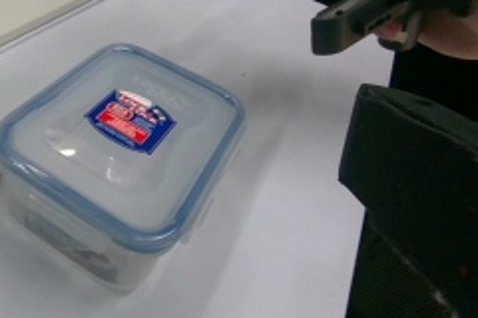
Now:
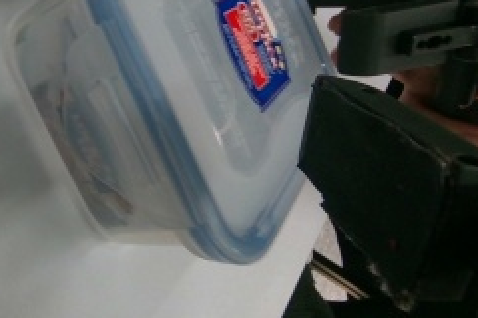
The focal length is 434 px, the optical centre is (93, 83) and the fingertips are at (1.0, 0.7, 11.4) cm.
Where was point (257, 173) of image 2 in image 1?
[159, 188]
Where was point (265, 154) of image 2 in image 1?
[164, 174]
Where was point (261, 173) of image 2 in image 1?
[163, 187]
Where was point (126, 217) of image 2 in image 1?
[111, 265]
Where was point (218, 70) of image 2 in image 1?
[100, 150]
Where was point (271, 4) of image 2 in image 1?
[142, 89]
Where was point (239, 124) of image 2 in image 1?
[131, 171]
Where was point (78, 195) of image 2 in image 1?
[85, 271]
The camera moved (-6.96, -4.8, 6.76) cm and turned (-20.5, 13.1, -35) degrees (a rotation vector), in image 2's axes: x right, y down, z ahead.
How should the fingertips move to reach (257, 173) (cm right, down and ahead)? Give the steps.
Same point in image 1: (159, 188)
Lens distortion: small
Corrected for the turn = (159, 188) rotated by (20.5, -13.1, 35) degrees = (39, 28)
Parallax in x = 39 - 257 = -218 px
Pixels from centre = 39 - 93 = -54 px
Depth = (focal length · move right - pixels from centre · move ahead) / parallax = (434 · (-6.96) - (-54) · 6.76) / (-218) = (-3020.64 - (-365.04)) / (-218) = -2655.6 / (-218) = 12.2 cm
Right of the camera = (x - centre x) · depth / focal length = (257 - 93) · 12.2 / 434 = 4.6 cm
Down from the camera = (y - centre y) · depth / focal length = (173 - 83) · 12.2 / 434 = 2.5 cm
From the fingertips = (right, down, depth) - fingertips = (4.6, 2.5, 12.2) - (1.0, 0.7, 11.4) = (3.6, 1.8, 0.8) cm
If I closed now, would that point be between the fingertips? no
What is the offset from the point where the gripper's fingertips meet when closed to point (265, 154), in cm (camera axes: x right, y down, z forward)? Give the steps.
Same point in image 1: (164, 174)
Lens distortion: small
Corrected for the turn = (164, 174) rotated by (20.5, -13.1, 35) degrees = (51, 20)
Parallax in x = 51 - 265 = -214 px
Pixels from centre = 51 - 93 = -42 px
Depth = (focal length · move right - pixels from centre · move ahead) / parallax = (434 · (-6.96) - (-42) · 6.76) / (-214) = (-3020.64 - (-283.92)) / (-214) = -2736.72 / (-214) = 12.8 cm
Right of the camera = (x - centre x) · depth / focal length = (265 - 93) · 12.8 / 434 = 5.1 cm
Down from the camera = (y - centre y) · depth / focal length = (154 - 83) · 12.8 / 434 = 2.1 cm
From the fingertips = (right, down, depth) - fingertips = (5.1, 2.1, 12.8) - (1.0, 0.7, 11.4) = (4.1, 1.4, 1.4) cm
If I closed now, would that point be between the fingertips? maybe
